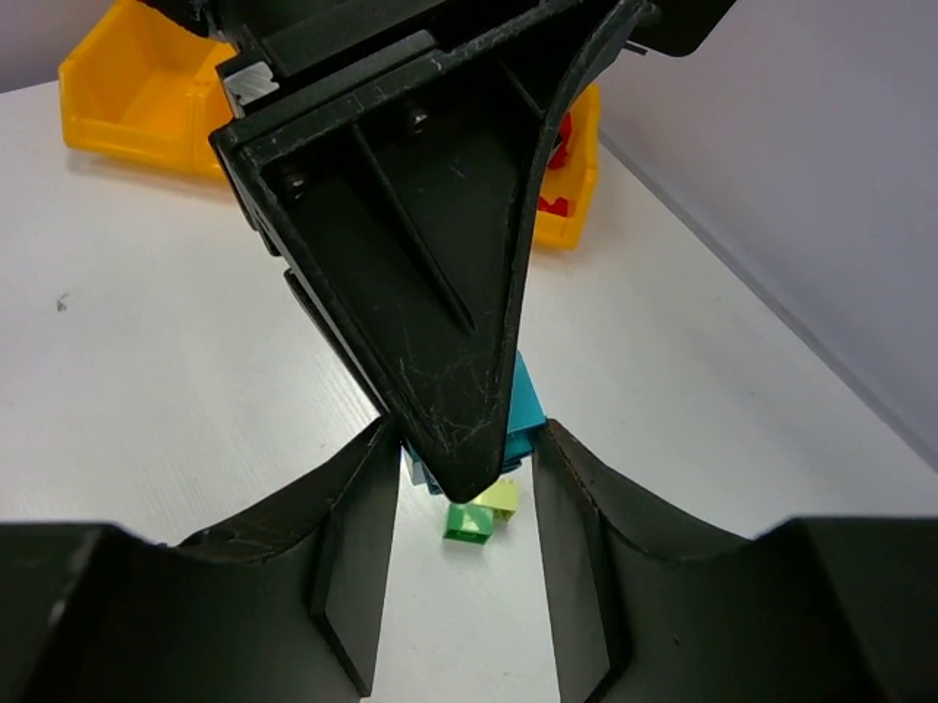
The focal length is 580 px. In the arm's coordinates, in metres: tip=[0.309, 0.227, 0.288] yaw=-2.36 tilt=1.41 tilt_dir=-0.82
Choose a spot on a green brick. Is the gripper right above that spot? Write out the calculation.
Green brick: at (471, 523)
Where the gripper would land: (464, 429)
Error right in the image ≈ 0.039 m
Error up in the image ≈ 0.044 m, after correcting for the viewing angle (in raw pixels, the point is below the landing spot)
Image right, in the arm's axes = (cos(yaw), sin(yaw)) = (cos(-2.36), sin(-2.36)) = (-0.710, -0.704)
Image up, in the arm's axes = (-sin(yaw), cos(yaw)) = (0.704, -0.710)
Move = error right · image right + error up · image up = 0.039 · (-0.710, -0.704) + 0.044 · (0.704, -0.710) = (0.003, -0.059) m
New position = tip + move = (0.309, 0.227) + (0.003, -0.059) = (0.312, 0.168) m
Distance to move = √(0.003² + (-0.059)²) = 0.059 m
Lined up (within 0.02 m)? 0.059 ≥ 0.02, so no
